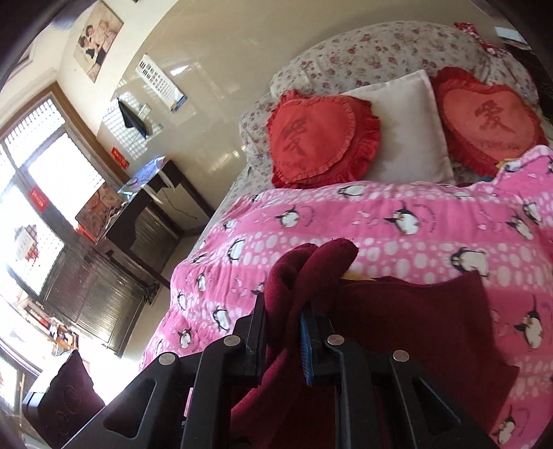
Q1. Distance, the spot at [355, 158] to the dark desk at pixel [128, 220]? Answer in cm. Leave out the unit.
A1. 146.5

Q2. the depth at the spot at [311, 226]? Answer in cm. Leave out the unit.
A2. 33.9

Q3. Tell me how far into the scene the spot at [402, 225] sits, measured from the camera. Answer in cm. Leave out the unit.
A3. 25.9

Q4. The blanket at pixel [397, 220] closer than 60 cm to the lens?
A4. yep

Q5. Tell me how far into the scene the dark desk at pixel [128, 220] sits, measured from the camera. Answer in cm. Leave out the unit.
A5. 123.6

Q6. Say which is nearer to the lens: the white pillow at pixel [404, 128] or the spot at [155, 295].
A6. white pillow at pixel [404, 128]

